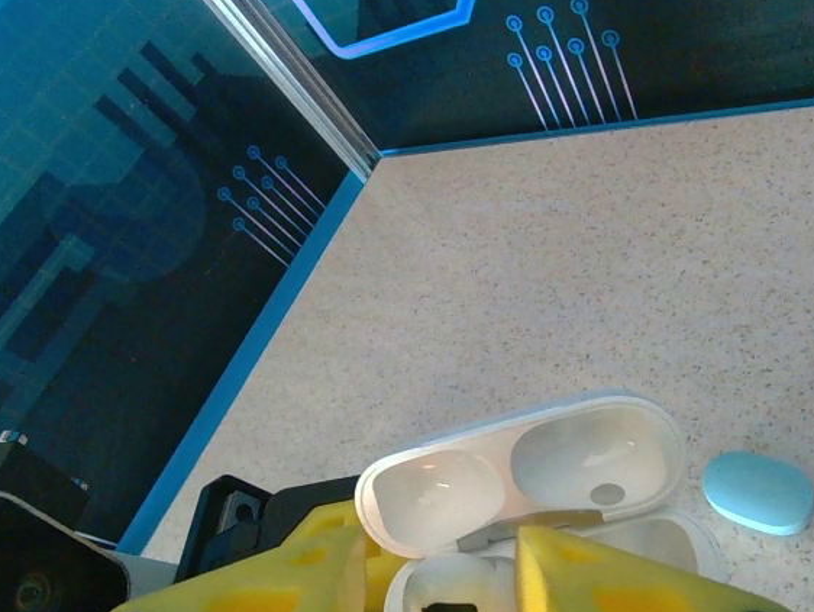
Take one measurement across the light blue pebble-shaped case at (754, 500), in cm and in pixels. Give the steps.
Physical size ≈ 4.4 cm
Edge pixels: (746, 527), (770, 457)
Apparent size = √((770 - 746)² + (527 - 457)²) = 74 px
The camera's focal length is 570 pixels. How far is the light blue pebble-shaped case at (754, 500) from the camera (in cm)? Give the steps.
Distance from the camera = focal length × physical size / apparent size = 570 × 4.4 / 74 = 33.9 cm
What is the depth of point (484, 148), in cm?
71.1
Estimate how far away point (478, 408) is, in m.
0.503
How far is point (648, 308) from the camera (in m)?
0.464
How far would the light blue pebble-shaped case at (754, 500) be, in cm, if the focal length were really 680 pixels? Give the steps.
Distance from the camera = focal length × physical size / apparent size = 680 × 4.4 / 74 = 40.4 cm
